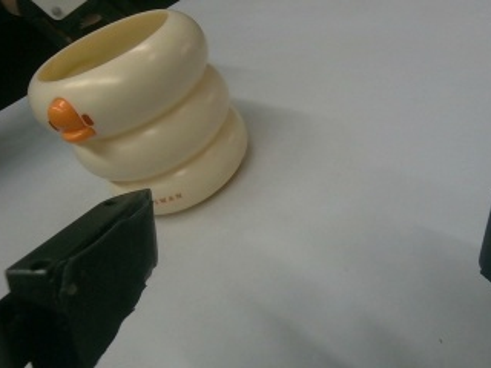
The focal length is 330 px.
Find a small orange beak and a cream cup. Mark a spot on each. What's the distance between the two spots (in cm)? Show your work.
Small orange beak: pixel (68, 123), depth ≈ 15.3 cm
Cream cup: pixel (112, 80), depth ≈ 15.1 cm
Gap across the image ≈ 2.9 cm
Depth gap = 15.3 − 15.1 = 0.2 cm
Total distance = √(gap across the image² + depth gap²) = √(2.9² + 0.2²) = 2.9 cm
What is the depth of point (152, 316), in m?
0.171
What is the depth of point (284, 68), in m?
0.316
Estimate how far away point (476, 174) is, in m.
0.171
